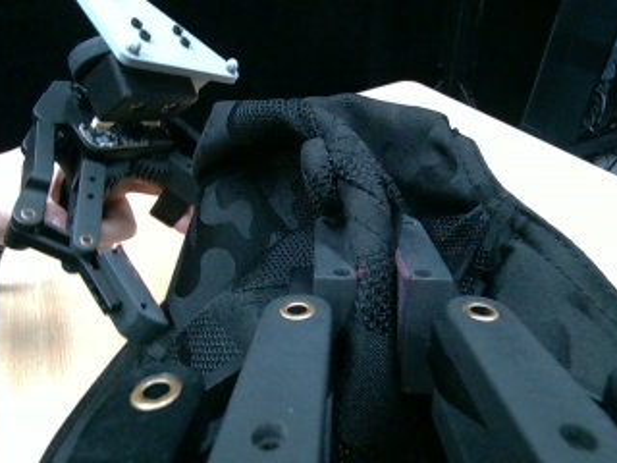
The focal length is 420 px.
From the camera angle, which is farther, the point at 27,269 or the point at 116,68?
the point at 27,269

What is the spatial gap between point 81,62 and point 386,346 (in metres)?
0.186

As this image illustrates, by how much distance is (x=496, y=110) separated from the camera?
4.880ft

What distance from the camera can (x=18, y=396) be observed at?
11.90 inches

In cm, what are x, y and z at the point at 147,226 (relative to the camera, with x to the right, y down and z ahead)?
(-16.7, -0.5, 44.6)

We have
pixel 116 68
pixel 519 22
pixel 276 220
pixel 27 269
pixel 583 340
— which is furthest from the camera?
pixel 519 22

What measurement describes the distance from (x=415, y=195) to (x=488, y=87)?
159.0 cm

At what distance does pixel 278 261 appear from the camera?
0.103 m

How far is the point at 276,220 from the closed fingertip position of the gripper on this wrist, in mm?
27

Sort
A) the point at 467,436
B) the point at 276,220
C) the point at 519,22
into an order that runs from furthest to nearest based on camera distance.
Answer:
the point at 519,22 → the point at 276,220 → the point at 467,436

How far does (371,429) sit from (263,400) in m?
0.029

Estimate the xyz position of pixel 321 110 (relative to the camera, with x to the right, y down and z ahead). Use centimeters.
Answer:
(0.4, -3.3, 11.3)

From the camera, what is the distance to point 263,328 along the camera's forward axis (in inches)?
2.75

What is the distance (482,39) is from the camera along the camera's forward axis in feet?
4.682

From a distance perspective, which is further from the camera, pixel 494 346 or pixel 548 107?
pixel 548 107

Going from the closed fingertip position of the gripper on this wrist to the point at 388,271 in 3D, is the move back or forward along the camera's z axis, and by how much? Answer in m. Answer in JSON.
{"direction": "back", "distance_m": 0.029}

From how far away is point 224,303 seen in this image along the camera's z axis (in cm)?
9.3

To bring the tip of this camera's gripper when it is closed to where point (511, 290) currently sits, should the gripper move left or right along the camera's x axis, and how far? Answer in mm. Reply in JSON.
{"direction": "right", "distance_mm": 33}

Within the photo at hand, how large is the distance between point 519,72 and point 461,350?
1550 mm

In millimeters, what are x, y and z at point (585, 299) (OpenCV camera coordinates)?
(65, 16, 95)

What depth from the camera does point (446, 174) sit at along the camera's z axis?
0.386 feet

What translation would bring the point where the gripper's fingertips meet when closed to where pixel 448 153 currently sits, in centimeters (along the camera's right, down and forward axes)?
(2.6, -2.9, 1.0)

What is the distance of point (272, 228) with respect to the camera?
0.388ft

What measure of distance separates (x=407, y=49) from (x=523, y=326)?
141.3 cm

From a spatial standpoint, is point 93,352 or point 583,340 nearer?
point 583,340

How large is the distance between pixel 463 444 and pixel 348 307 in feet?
0.101

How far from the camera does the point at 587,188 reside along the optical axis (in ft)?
1.434
